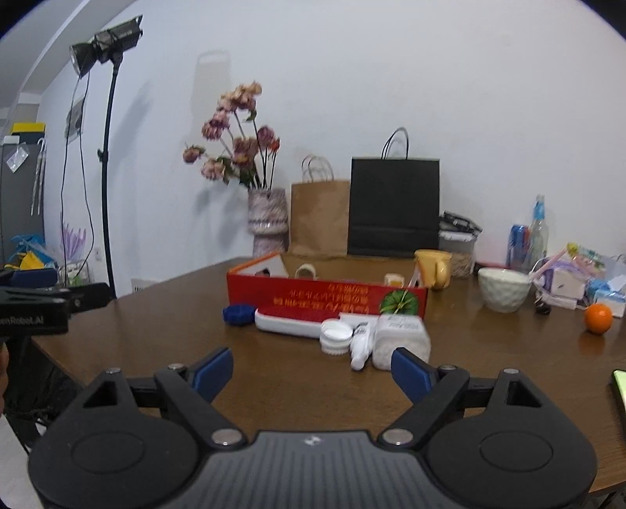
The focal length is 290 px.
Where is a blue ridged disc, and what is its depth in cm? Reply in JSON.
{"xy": [238, 314], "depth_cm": 44.0}
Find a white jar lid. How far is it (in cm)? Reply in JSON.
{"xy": [336, 336], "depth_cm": 35.6}
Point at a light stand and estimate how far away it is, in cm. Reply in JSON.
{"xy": [104, 156], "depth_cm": 80.1}
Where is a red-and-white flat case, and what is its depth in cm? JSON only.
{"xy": [294, 321], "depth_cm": 40.5}
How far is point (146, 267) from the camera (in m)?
1.310
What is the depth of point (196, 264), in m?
1.189
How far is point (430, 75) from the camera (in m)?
0.706
